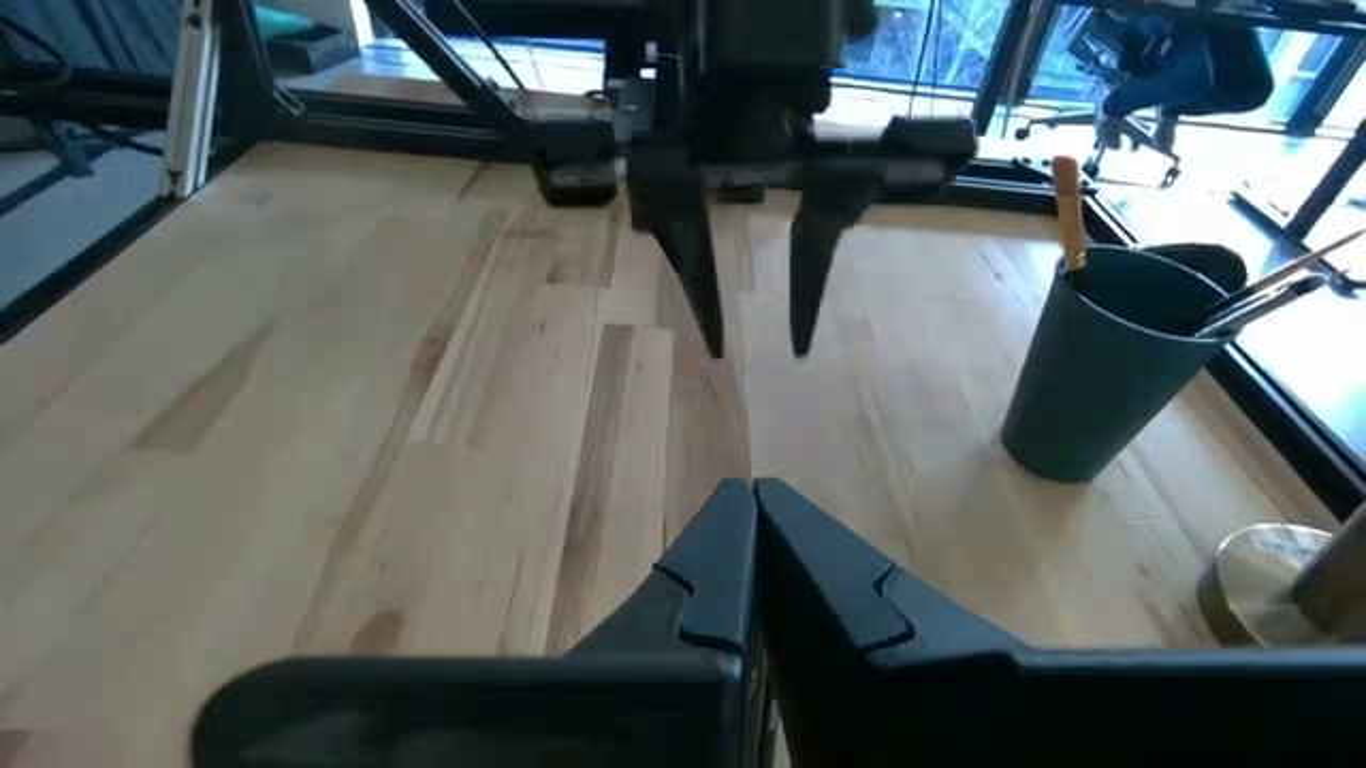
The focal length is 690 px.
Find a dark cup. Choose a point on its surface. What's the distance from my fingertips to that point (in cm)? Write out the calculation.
Where the fingertips would meet: pixel (764, 501), depth ~ 10.9 cm
Dark cup: pixel (1117, 355), depth ~ 30.8 cm
Ahead = object depth - fingertip depth = 30.8 - 10.9 = 19.9 cm
Right of the fingertips ~ 17.8 cm
Down from the fingertips ~ -3.1 cm
Total distance = sqrt(ahead**2 + right**2 + down**2) = sqrt(19.9**2 + 17.8**2 + (-3.1)**2) = 26.9 cm
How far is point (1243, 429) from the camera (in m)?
0.422
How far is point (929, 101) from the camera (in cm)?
319.4
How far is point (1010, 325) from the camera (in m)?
0.484
